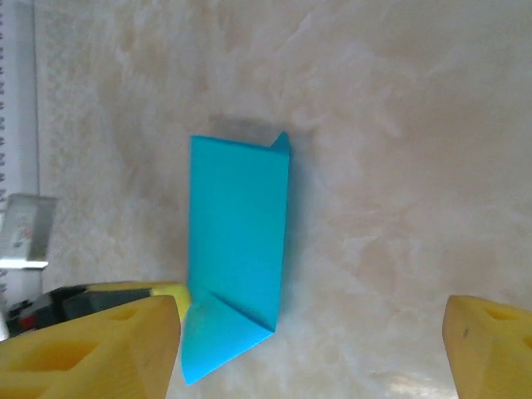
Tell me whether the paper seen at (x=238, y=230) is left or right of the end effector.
left
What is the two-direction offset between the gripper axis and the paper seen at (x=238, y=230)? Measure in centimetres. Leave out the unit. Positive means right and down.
[-4.3, 5.8]
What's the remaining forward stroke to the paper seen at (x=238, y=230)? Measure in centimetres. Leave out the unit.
12.1
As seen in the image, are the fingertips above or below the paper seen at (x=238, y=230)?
below
